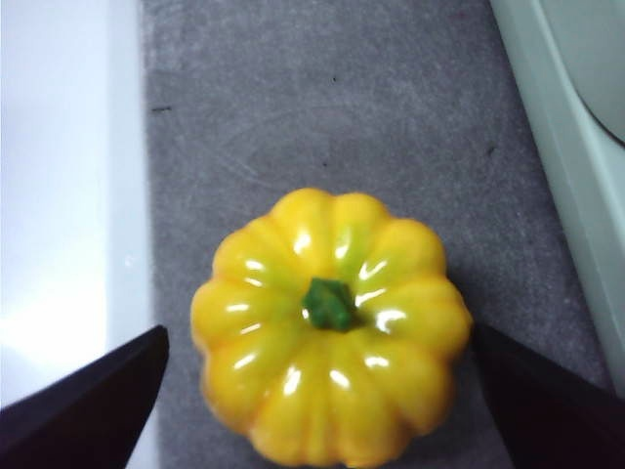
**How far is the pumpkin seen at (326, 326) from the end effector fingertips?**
~1.4 cm

